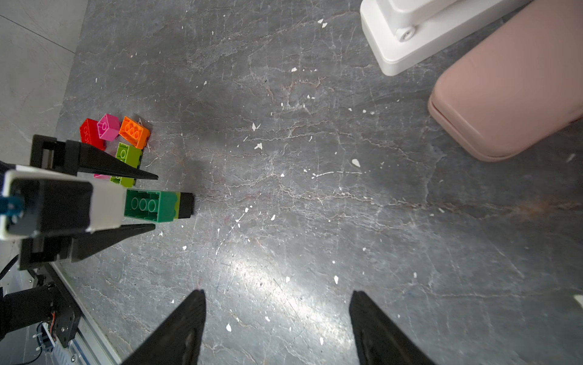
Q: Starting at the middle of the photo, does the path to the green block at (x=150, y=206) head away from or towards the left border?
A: Towards.
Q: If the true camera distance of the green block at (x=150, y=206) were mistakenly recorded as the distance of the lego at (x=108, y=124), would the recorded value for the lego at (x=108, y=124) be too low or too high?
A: Too low.
